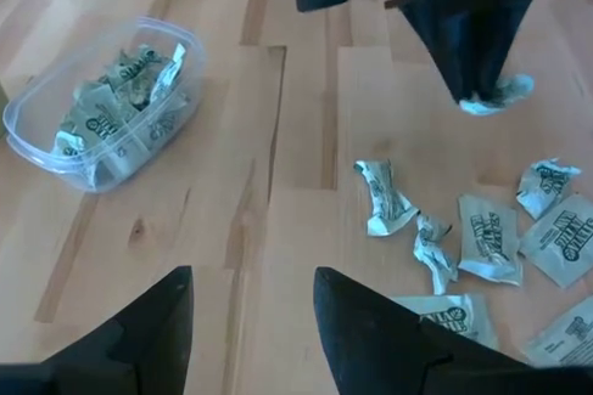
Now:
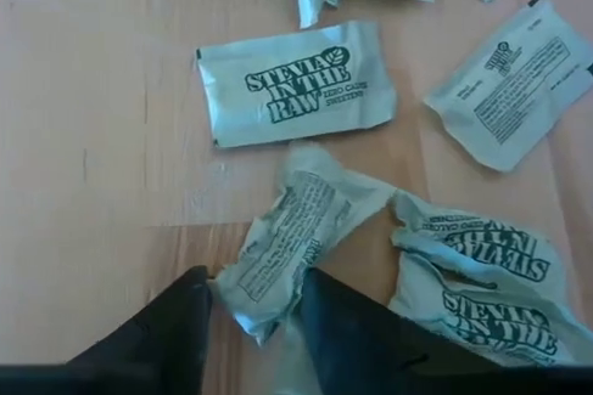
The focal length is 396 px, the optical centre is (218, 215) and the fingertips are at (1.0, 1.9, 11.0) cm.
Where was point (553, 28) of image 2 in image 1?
out of view
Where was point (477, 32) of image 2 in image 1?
[557, 307]
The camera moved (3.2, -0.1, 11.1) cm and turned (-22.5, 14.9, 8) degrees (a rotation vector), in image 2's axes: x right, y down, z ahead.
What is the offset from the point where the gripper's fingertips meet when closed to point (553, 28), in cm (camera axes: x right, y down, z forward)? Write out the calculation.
In image 1: out of view, so can't triangulate
Estimated depth ≈ 13.0 cm
Right of the camera = (x - centre x) * depth / focal length = (553 - 218) * 13.0 / 396 = 11.0 cm
Down from the camera = (y - centre y) * depth / focal length = (28 - 215) * 13.0 / 396 = -6.1 cm
Offset = (right, down, depth) - fingertips = (11.0, -6.1, 13.0) - (1.0, 1.9, 11.0) = (10.0, -8.0, 2.0) cm
If I closed now, would that point be between the fingertips? no
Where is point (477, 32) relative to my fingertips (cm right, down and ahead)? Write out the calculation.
In image 1: (557, 307)
Lens distortion: small
Corrected for the turn = (557, 307) rotated by (22.5, -14.9, -8) degrees = (408, 112)
Shift in y = 112 - 32 = 80 px
Pixels from centre = 112 - 215 = -103 px
Depth = (focal length * move down - pixels from centre * move ahead) / shift = (396 * (-0.1) - (-103) * 11.1) / 80 = (-39.6 - (-1143.3)) / 80 = 1103.7 / 80 = 13.8 cm
Right of the camera ≈ 9.2 cm
Down from the camera ≈ -6.5 cm
Offset = (right, down, depth) - fingertips = (9.2, -6.5, 13.8) - (1.0, 1.9, 11.0) = (8.2, -8.4, 2.8) cm
If I closed now, would that point be between the fingertips? no
